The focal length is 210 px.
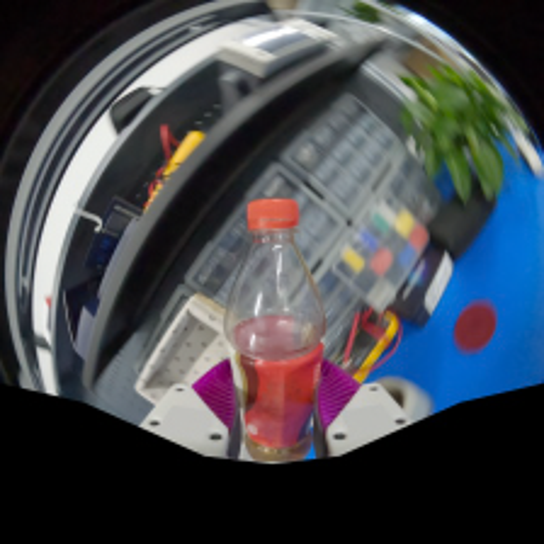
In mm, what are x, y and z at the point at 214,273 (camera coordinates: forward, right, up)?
(375, -106, -4)

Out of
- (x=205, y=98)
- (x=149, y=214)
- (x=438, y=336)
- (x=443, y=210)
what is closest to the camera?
(x=149, y=214)

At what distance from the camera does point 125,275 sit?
225 mm

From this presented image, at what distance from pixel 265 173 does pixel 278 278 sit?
320 mm

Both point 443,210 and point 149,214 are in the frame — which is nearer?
point 149,214

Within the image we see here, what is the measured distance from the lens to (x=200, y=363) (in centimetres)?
38.4

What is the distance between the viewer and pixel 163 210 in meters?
0.220

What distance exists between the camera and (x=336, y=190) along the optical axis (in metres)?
0.379

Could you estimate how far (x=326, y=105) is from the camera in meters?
0.372

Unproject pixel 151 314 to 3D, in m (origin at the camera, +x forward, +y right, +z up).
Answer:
(0.536, -0.354, -0.127)

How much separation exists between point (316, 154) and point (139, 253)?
1.154 ft

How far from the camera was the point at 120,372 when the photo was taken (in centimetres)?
55.5

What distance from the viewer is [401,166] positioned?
387 millimetres

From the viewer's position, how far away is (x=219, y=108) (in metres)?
0.456

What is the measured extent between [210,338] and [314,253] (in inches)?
10.08

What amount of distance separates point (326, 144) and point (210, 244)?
30.1 centimetres

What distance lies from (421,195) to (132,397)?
3.838ft

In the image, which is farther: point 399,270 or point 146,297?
point 146,297

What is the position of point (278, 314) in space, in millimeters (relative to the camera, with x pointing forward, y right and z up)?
(90, 2, -19)

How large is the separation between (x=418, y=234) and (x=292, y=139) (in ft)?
1.305

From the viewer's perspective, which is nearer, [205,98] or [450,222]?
[450,222]

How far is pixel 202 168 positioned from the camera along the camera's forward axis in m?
0.233

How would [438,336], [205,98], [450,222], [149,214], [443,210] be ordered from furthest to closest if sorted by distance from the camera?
[205,98]
[443,210]
[450,222]
[438,336]
[149,214]
